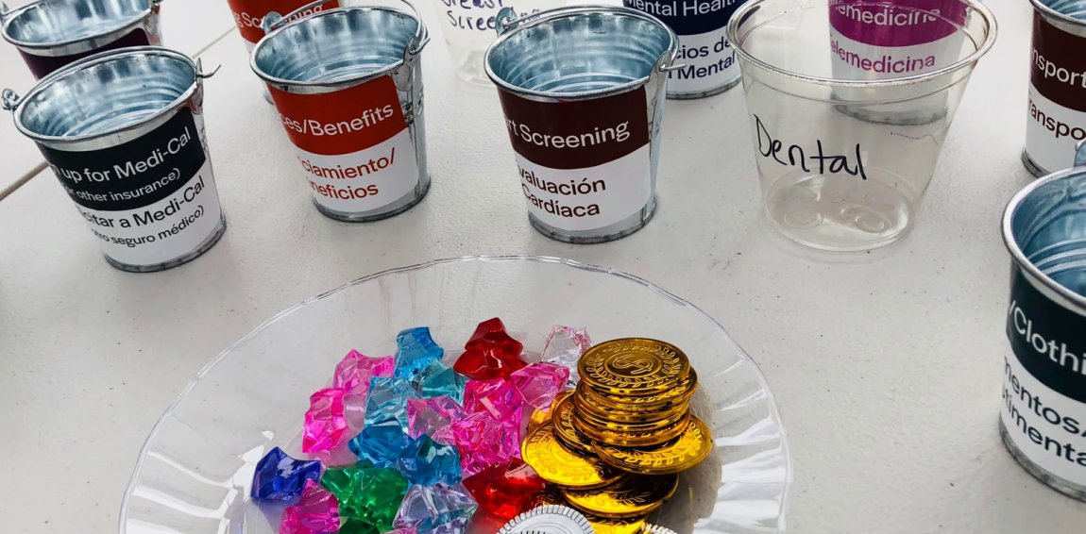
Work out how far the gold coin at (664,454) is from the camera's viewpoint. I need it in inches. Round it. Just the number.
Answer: 18
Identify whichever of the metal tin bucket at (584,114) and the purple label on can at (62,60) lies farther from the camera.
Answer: purple label on can
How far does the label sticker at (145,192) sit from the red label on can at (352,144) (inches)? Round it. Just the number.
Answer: 3
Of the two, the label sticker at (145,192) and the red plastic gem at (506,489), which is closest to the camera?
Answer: red plastic gem
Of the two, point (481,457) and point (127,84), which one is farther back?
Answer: point (127,84)
